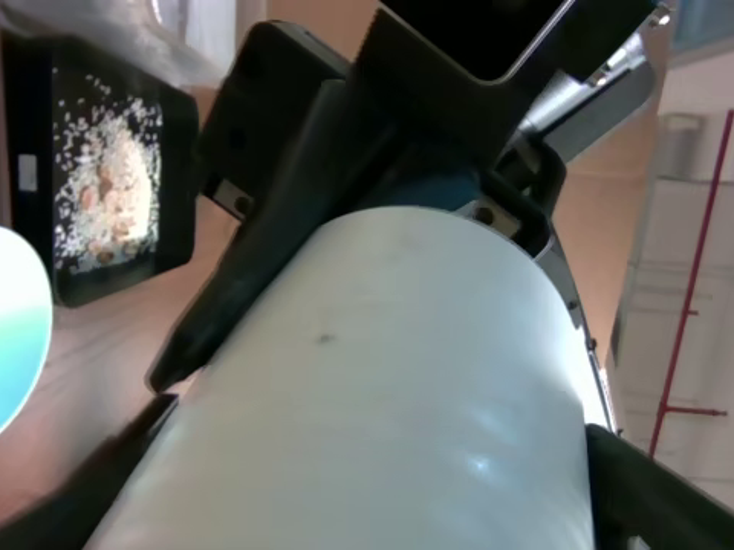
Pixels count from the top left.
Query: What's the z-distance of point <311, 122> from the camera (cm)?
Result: About 10.8 centimeters from the camera.
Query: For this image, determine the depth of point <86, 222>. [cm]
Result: Roughly 42.8 centimeters.
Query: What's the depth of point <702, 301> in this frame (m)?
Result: Looks like 2.882 meters.
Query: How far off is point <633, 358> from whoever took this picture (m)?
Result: About 3.051 meters.
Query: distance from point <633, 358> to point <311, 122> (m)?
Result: Somewhere around 3.430 meters.
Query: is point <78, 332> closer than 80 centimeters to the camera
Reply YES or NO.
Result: YES
